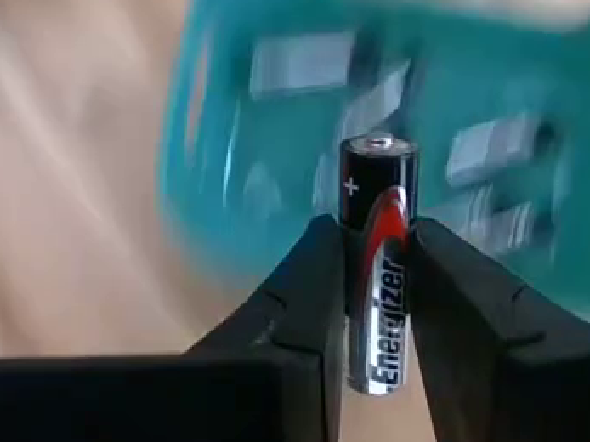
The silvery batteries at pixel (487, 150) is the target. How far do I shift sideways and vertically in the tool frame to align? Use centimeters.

5.0cm to the right, 2.0cm down

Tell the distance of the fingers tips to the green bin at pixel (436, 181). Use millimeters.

Roughly 102mm

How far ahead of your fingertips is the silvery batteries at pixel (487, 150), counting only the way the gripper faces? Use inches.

Roughly 4.0in

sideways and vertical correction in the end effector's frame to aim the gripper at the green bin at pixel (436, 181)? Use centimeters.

3.0cm to the right, 2.9cm down

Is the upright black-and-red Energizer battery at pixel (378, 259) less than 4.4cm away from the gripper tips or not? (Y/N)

Y

